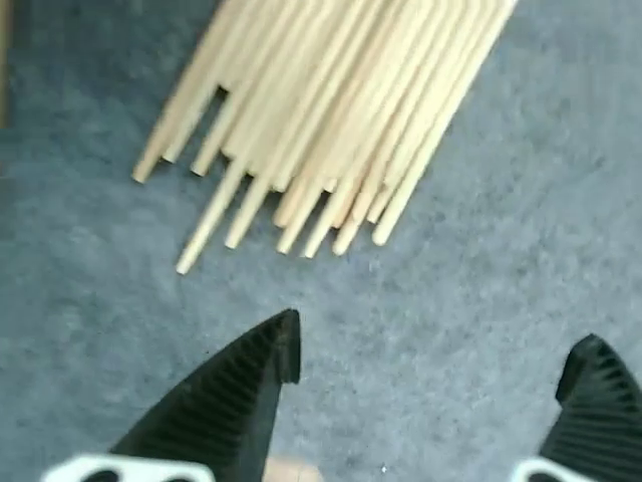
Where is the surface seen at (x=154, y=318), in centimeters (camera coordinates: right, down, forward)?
(-6.8, 3.0, 17.3)

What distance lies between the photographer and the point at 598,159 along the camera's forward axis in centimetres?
18.8

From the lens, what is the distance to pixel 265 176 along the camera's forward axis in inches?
6.48

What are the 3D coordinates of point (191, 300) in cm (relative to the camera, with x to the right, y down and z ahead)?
(-5.5, 2.3, 17.4)

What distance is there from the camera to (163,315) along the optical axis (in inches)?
6.81

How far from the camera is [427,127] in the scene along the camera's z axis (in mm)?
171

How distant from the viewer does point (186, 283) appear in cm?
17.3

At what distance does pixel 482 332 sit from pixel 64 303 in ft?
0.54

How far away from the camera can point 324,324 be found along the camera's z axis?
18.1 centimetres

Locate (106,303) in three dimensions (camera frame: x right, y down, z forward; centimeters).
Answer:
(-8.5, 2.3, 17.0)

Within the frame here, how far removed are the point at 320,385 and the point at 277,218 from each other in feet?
0.23

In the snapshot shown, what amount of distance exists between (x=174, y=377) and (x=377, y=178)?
0.360 feet

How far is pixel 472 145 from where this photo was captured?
0.18 meters

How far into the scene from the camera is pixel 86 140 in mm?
162

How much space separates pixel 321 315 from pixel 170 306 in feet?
0.19

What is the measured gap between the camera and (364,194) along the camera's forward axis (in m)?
0.17

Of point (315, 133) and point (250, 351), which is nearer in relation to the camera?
point (250, 351)

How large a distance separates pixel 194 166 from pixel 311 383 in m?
0.10

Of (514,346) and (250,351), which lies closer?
(250,351)

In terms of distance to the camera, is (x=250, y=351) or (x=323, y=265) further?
(x=323, y=265)

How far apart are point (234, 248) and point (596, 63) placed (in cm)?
16.2
